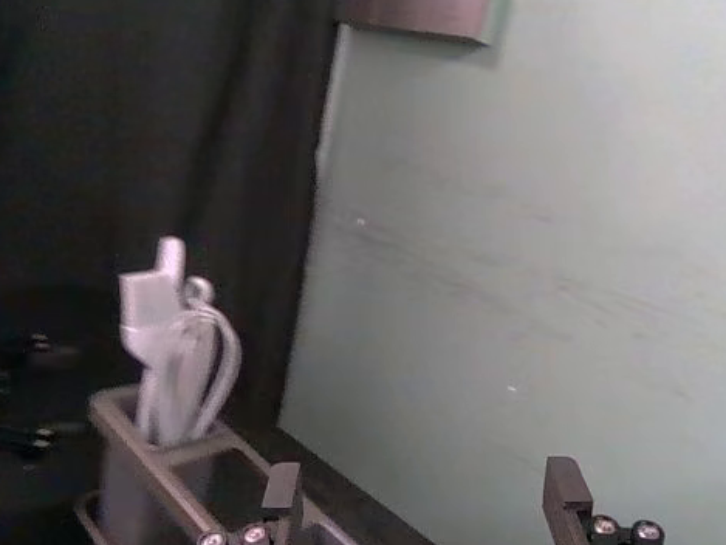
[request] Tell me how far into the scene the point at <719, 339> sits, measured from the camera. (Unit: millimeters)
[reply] 665
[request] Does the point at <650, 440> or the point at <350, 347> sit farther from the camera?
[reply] point at <350, 347>
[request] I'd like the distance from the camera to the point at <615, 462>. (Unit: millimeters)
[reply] 753
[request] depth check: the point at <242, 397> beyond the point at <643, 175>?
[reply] Yes.
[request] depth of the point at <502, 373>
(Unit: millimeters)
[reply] 845
